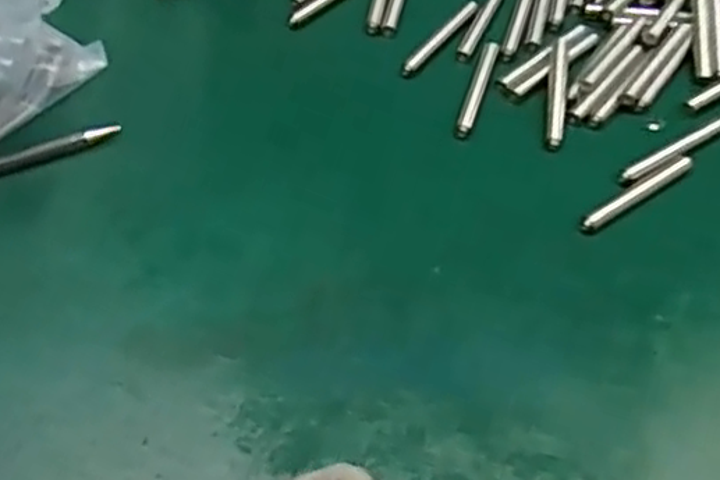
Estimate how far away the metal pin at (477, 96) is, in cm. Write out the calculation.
Edge pixels: (493, 41), (460, 138)
Real size: about 4.7 cm
Size in pixels = sqrt((493 - 460)^2 + (138 - 41)^2) = 102 px
Focal length: about 910 px
Depth = focal length * real size / size in pixels = 910 * 4.7 / 102 = 41.9 cm
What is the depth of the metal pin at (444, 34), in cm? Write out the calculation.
Edge pixels: (402, 75), (476, 2)
Real size: about 5.1 cm
Size in pixels = sqrt((476 - 402)^2 + (75 - 2)^2) = 104 px
Depth = focal length * real size / size in pixels = 910 * 5.1 / 104 = 44.6 cm
